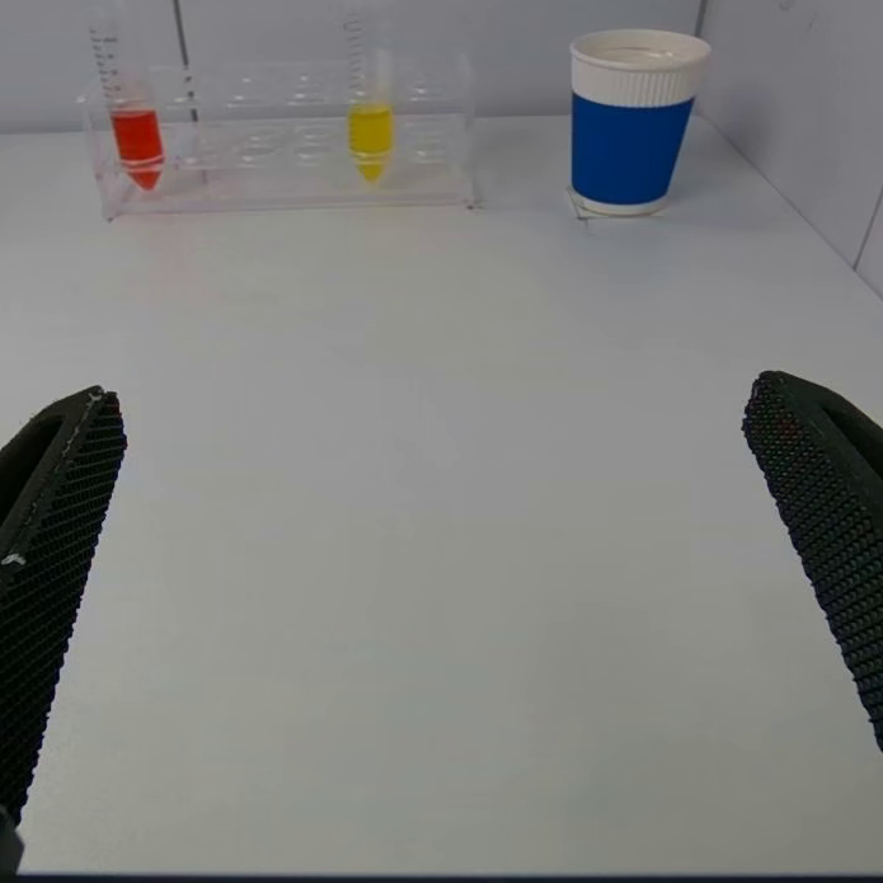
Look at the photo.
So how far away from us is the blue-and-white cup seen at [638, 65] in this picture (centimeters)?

About 44.3 cm.

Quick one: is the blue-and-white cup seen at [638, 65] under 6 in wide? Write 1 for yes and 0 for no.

1

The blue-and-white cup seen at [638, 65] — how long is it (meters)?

About 0.108 m, I think.

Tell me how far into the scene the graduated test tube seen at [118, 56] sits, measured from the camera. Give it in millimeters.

Close to 570 mm.

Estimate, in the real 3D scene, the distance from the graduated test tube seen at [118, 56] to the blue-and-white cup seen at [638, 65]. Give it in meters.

Close to 0.349 m.

